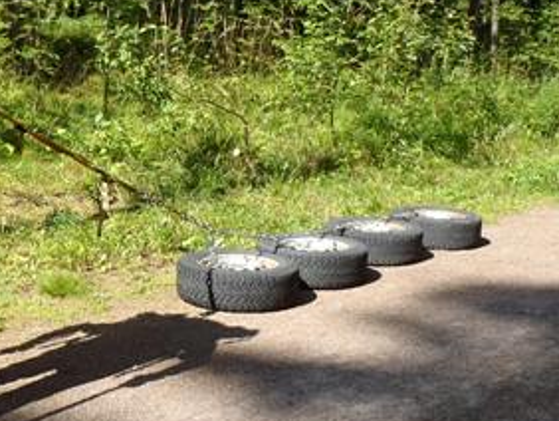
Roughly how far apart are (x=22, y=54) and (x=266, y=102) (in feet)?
8.71

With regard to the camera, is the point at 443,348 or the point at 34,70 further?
the point at 34,70

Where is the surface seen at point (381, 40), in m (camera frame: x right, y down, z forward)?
(1.15, -1.94, 10.68)

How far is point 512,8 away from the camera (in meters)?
15.1

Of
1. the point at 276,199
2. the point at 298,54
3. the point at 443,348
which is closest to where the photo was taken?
the point at 443,348

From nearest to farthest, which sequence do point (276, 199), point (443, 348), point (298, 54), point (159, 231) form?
point (443, 348), point (159, 231), point (276, 199), point (298, 54)

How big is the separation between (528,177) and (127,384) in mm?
6699

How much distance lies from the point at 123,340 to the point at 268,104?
17.8ft

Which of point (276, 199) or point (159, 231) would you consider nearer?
point (159, 231)

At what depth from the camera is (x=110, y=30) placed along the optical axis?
846 centimetres

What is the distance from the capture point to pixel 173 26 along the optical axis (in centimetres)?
1029

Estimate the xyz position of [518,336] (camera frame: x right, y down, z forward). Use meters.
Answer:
(1.27, 0.67, 5.10)

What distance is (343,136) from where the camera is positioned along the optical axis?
394 inches

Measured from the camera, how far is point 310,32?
10.4 metres

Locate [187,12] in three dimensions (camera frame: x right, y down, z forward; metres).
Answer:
(-1.06, -2.27, 10.45)

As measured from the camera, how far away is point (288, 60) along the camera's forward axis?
1010 centimetres

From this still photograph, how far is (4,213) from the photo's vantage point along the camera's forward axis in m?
7.34

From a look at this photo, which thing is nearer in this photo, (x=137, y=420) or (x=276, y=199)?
(x=137, y=420)

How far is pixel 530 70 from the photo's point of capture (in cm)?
1465

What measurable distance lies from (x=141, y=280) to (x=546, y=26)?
35.9 ft

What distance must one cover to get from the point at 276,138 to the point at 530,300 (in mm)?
4333

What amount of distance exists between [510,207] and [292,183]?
79.3 inches

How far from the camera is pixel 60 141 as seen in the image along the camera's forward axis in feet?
27.2
